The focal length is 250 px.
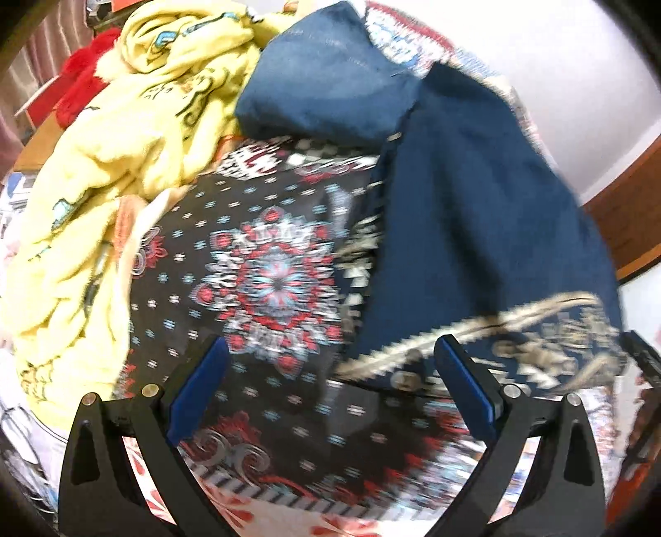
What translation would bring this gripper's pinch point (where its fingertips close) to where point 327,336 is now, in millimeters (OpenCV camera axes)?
(-2, 8, 20)

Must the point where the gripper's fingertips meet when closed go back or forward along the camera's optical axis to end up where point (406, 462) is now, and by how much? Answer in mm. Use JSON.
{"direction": "back", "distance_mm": 22}

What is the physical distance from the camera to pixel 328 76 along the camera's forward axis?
217 millimetres

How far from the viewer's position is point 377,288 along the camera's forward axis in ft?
0.46

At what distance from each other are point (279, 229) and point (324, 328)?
69mm

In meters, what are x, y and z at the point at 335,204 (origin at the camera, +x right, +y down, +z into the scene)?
(0.003, -0.044, 0.178)

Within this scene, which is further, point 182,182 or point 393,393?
point 182,182

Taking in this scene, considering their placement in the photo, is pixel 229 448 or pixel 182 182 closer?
pixel 229 448

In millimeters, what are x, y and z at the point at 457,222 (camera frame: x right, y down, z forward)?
(77, -26, 138)

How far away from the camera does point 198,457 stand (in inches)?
3.95

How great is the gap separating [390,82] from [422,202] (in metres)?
0.20

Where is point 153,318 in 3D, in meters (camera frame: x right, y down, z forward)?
(-0.124, 0.036, 0.142)

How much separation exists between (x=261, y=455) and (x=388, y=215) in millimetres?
164

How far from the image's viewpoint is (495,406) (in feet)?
0.19

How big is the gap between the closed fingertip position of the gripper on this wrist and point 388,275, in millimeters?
46

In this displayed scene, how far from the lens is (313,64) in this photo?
0.698 feet

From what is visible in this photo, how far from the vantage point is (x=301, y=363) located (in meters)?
0.14

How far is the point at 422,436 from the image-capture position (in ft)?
0.38

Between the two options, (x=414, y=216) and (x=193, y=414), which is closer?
(x=193, y=414)

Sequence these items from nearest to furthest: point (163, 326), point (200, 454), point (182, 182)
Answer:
point (200, 454)
point (163, 326)
point (182, 182)

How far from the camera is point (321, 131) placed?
221 millimetres

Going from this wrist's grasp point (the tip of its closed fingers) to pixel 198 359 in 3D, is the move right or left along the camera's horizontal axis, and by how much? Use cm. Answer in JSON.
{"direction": "left", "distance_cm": 4.8}

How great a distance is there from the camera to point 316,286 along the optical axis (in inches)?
6.21

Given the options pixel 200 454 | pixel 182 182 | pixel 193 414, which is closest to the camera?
pixel 193 414

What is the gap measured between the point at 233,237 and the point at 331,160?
0.427 feet

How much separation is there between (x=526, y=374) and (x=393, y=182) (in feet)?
0.48

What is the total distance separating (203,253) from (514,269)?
0.20 meters
